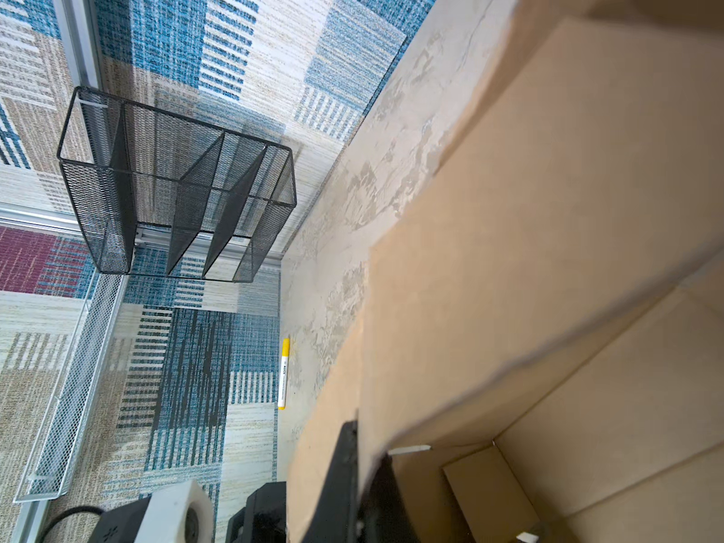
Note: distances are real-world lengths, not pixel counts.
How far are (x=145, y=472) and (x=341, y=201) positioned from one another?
2.099 feet

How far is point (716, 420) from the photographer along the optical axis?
139 mm

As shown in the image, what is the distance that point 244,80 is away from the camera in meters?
0.48

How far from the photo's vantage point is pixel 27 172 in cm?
57.6

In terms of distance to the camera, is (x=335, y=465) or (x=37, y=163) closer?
(x=335, y=465)

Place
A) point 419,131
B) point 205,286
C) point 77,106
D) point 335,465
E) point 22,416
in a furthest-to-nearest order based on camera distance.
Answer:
point 205,286 → point 22,416 → point 77,106 → point 419,131 → point 335,465

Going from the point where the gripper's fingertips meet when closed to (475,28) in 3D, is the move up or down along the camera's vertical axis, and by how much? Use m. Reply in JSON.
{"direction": "up", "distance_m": 0.284}

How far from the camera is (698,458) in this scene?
0.14 metres

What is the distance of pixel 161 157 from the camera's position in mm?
581

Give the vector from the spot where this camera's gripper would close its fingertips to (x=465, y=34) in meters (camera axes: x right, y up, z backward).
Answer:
(0.111, 0.287, -0.231)

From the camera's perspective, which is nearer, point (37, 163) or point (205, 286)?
point (37, 163)

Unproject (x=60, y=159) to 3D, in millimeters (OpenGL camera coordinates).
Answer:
(-369, 128, -367)

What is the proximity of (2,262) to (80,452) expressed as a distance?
405 millimetres

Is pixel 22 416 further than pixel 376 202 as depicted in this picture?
Yes

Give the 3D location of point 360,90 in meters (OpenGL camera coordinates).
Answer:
(-0.003, 0.283, -0.509)

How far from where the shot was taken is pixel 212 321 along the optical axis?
2.580 ft

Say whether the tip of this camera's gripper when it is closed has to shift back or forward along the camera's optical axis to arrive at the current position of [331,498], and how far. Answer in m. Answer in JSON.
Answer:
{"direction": "back", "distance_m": 0.030}

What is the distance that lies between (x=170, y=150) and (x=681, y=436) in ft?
2.37

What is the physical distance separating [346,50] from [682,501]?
54.3cm

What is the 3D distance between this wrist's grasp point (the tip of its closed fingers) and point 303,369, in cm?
53.6

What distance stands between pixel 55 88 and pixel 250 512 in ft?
2.03

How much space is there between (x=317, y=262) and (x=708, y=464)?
0.55 metres

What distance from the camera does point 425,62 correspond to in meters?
0.38

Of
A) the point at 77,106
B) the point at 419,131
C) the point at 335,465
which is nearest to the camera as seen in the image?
the point at 335,465

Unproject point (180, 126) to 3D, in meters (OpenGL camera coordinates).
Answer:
(-0.315, 0.235, -0.523)

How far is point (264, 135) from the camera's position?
56.6cm

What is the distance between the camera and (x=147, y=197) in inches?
25.66
